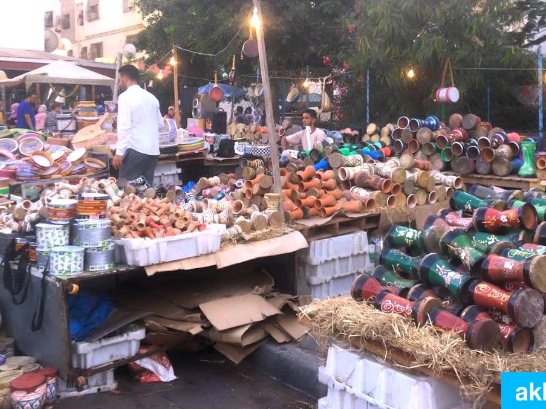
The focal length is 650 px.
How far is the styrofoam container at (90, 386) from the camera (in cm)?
426.2
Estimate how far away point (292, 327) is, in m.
4.869
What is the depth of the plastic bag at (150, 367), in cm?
449.6
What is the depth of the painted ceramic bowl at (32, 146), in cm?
709.0
